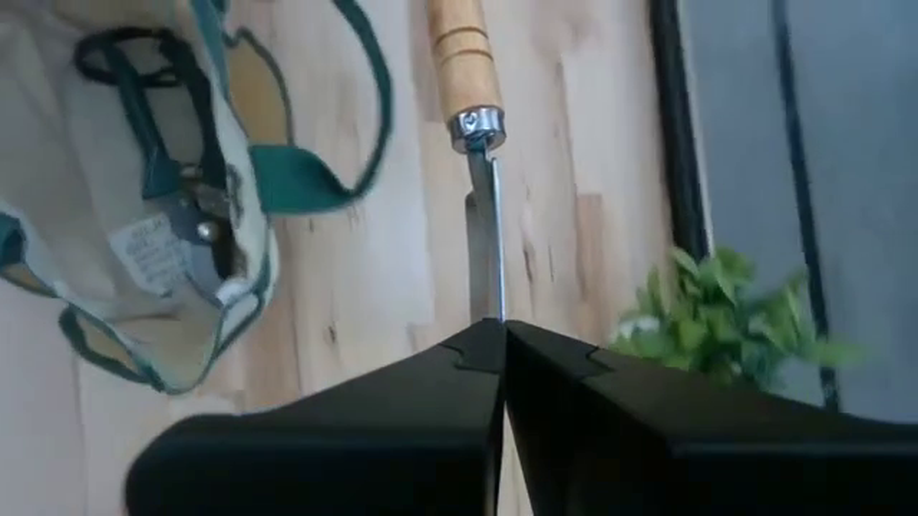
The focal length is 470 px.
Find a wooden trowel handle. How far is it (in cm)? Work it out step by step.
Position in the image: (466, 73)
Opposite edges: (435, 61), (490, 52)
Size in the image = √((490 - 435)² + (61 - 52)²) = 56 px
Real size ≈ 1.5 cm
Depth = focal length × real size / size in the image = 470 × 1.5 / 56 = 12.6 cm
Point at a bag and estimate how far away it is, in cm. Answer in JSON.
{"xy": [141, 191], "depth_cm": 29.1}
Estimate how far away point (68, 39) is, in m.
0.27
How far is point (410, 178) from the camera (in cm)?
34.6
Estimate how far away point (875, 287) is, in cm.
164.0
